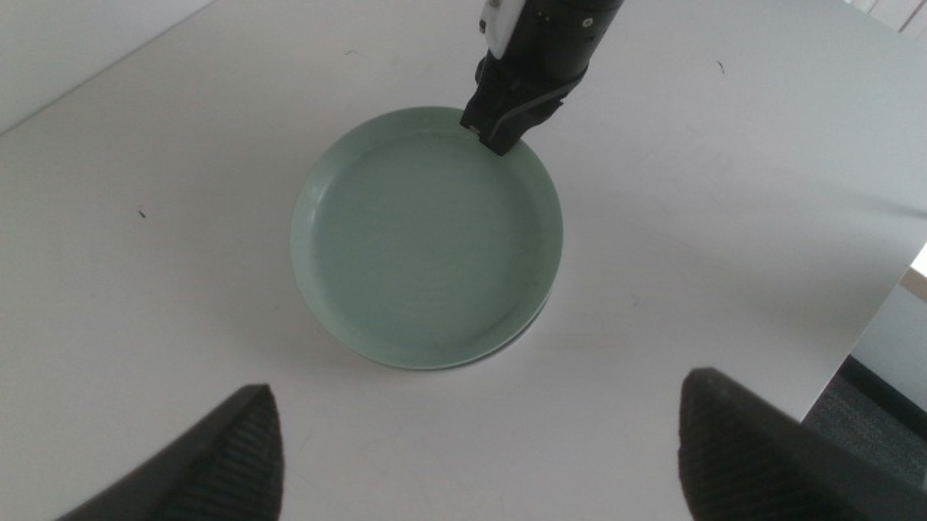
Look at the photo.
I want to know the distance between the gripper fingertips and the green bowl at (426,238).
Looks like 13.2 in.
